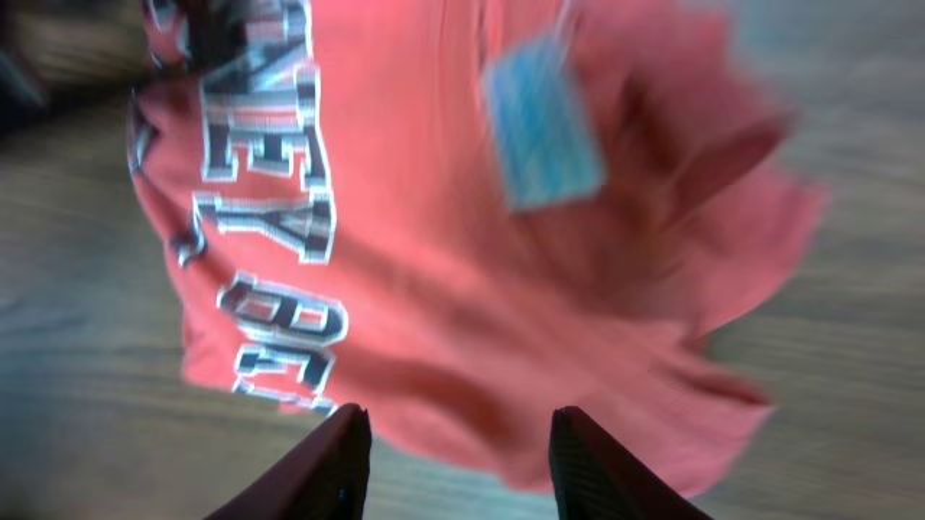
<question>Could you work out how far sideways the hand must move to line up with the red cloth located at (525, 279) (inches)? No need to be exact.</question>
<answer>Right 1 in</answer>
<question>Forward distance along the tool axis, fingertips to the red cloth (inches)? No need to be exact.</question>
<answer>Roughly 3 in</answer>
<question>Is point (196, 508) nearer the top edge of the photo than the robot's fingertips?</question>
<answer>No</answer>
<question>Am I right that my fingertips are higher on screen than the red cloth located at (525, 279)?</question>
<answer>No</answer>
